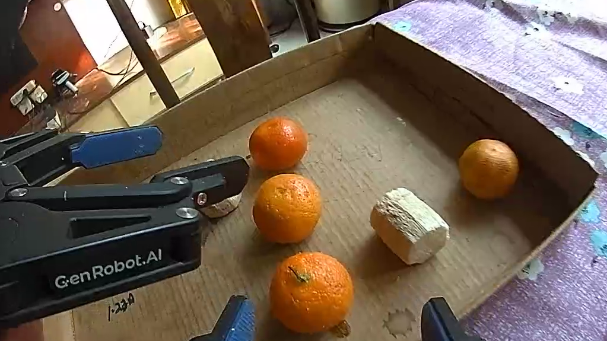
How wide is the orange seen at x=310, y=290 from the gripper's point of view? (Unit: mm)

Approx. 36 mm

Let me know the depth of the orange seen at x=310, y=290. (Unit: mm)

Approx. 147 mm

